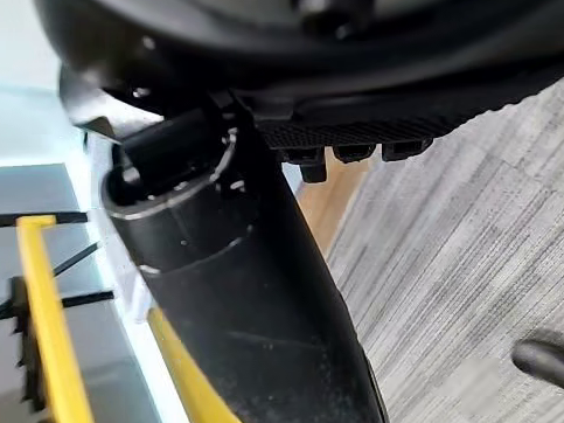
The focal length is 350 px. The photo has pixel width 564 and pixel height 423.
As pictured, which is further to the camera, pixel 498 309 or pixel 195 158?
pixel 498 309

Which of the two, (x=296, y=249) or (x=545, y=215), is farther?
(x=545, y=215)

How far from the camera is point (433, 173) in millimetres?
680

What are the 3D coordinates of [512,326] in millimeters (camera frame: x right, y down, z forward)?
(410, 204, 583)

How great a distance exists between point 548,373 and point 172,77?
70.9 centimetres

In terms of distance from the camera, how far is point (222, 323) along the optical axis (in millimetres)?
71

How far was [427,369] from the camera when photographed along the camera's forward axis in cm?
71.0

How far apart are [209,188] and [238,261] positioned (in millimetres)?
15

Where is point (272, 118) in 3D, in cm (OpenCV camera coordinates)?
(-0.2, -1.7, 6.8)

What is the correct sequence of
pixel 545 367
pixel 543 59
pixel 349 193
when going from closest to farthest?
pixel 543 59 < pixel 545 367 < pixel 349 193

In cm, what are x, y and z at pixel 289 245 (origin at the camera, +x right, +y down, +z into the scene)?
(0.1, 0.7, 7.4)

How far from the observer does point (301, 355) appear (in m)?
0.08

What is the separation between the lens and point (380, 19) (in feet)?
0.16

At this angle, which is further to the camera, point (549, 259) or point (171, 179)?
point (549, 259)

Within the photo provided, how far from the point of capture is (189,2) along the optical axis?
0.157ft

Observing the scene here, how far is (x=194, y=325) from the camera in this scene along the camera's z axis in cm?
7.2

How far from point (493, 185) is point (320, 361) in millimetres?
637

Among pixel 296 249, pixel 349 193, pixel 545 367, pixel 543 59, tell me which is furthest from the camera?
pixel 349 193

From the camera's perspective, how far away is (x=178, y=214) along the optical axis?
6.3cm

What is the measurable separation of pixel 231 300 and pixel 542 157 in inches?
25.20

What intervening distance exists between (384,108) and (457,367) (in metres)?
0.76

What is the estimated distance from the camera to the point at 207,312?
70mm

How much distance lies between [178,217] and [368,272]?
810 mm
